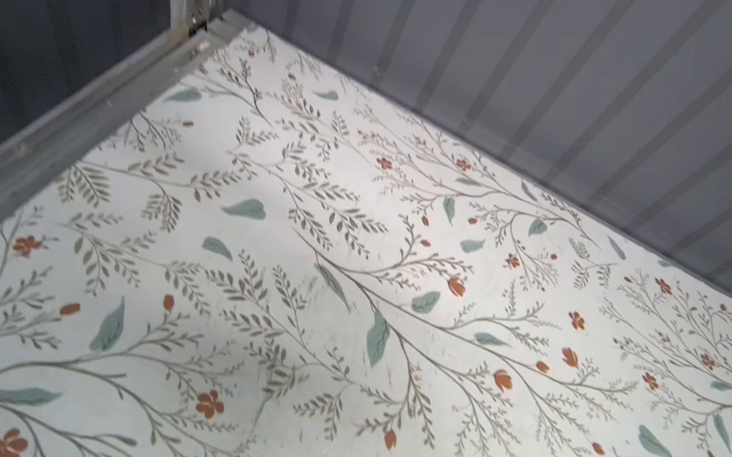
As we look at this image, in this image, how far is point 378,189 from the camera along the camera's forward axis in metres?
0.365

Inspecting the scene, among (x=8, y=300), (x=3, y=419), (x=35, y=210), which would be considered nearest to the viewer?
(x=3, y=419)

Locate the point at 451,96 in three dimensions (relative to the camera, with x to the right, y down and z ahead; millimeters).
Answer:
(93, -133, 471)

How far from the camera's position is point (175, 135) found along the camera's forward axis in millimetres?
318

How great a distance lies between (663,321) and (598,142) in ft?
0.590

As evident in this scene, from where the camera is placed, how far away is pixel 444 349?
0.960 ft

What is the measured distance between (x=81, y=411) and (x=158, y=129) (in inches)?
7.87

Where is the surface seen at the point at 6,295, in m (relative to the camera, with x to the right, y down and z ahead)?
(-0.195, 0.034, 0.210)

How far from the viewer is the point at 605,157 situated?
45.9 centimetres

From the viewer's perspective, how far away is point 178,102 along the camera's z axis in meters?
0.340

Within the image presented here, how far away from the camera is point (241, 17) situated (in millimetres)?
464

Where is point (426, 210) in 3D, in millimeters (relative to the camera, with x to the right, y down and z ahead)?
(54, -14, 372)

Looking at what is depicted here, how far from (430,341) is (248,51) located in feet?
1.027

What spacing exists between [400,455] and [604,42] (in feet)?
1.251

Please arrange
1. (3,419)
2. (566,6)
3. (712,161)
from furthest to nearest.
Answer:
(712,161)
(566,6)
(3,419)

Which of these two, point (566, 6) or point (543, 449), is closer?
point (543, 449)

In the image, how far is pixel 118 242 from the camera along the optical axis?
0.251m

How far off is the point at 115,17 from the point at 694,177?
58.4 cm

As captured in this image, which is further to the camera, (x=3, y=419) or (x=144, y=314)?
(x=144, y=314)

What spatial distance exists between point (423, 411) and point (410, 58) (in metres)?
0.344

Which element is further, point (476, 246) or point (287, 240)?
point (476, 246)

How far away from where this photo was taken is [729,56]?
14.92 inches

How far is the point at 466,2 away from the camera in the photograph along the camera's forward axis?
0.413 m
